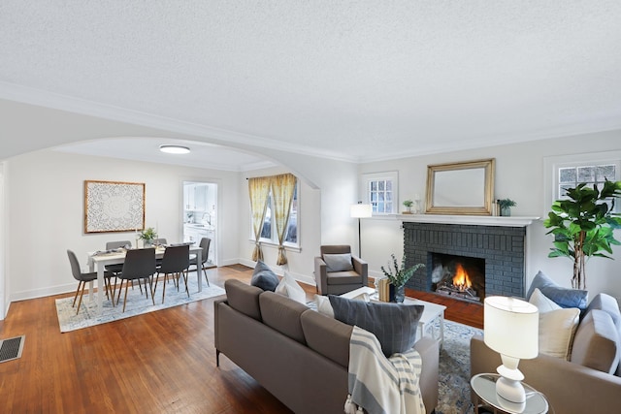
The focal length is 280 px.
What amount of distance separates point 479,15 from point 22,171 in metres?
6.35

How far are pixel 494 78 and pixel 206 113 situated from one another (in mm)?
2829

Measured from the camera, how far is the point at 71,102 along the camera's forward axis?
2.71m

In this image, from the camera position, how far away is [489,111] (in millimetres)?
3143

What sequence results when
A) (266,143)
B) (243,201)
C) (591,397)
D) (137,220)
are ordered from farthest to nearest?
(243,201) → (137,220) → (266,143) → (591,397)

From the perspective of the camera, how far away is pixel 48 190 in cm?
475

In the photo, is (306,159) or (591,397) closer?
(591,397)

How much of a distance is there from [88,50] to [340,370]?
2641 mm

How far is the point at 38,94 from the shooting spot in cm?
254

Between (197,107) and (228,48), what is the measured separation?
126cm

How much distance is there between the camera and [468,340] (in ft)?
10.4

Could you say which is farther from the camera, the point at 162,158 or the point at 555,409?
the point at 162,158

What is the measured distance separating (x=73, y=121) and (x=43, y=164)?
9.52ft

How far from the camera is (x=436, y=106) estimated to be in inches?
116

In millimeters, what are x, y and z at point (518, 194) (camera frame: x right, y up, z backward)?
(3024, 183, -4086)

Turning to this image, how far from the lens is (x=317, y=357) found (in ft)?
5.79

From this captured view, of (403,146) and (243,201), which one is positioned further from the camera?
(243,201)

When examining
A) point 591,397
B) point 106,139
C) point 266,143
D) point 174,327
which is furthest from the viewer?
point 266,143

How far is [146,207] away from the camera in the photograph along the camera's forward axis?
5855 millimetres

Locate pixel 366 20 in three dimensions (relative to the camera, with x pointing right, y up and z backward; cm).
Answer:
(32, 106, -161)

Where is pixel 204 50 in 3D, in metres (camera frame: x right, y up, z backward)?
(-0.72, 1.06, -1.91)

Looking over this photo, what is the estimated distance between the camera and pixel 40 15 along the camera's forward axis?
156cm

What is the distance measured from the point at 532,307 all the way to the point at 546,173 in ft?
10.1
